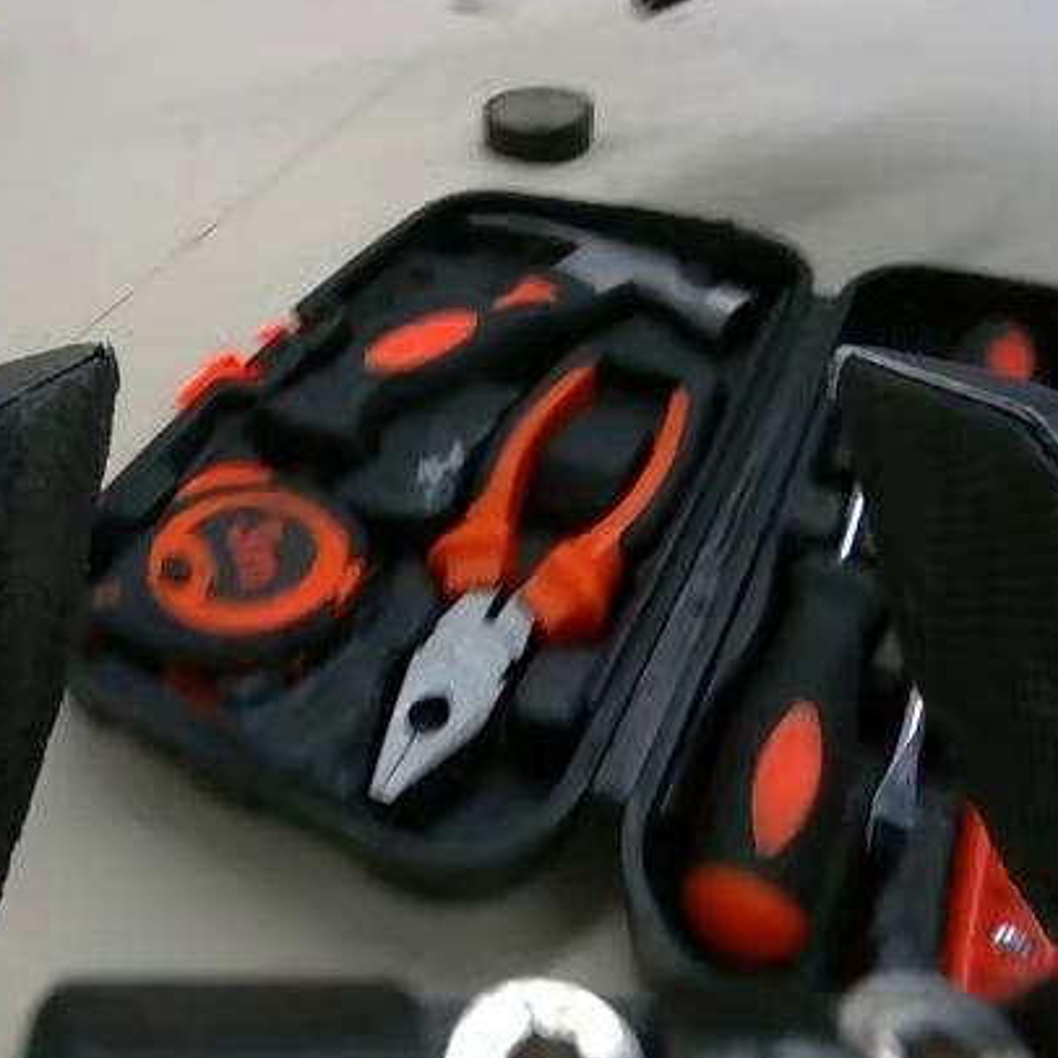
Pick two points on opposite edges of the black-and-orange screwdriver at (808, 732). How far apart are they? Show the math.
Real size ~ 2.4 cm
Opposite edges: (734, 713), (860, 745)
Apparent size = sqrt((860 - 734)**2 + (745 - 713)**2) = 130 px
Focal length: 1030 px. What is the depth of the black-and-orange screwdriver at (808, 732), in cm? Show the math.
Distance = focal length * real size / apparent size = 1030 * 2.4 / 130 = 19.0 cm
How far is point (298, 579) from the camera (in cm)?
24.2
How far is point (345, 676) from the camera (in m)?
0.23
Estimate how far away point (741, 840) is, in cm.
18.5
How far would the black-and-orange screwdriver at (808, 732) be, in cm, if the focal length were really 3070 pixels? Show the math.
Distance = focal length * real size / apparent size = 3070 * 2.4 / 130 = 56.7 cm
